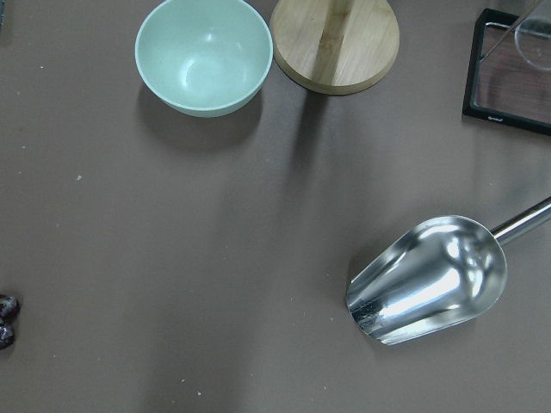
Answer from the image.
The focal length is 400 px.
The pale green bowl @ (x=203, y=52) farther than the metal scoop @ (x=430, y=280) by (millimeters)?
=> Roughly 58 millimetres.
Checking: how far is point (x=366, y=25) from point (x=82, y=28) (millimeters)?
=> Roughly 325 millimetres.
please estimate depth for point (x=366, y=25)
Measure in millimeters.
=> Roughly 455 millimetres.
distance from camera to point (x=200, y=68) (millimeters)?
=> Roughly 437 millimetres.
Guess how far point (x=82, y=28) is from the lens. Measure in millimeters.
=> Roughly 453 millimetres.
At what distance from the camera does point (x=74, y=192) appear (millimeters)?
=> Roughly 409 millimetres.
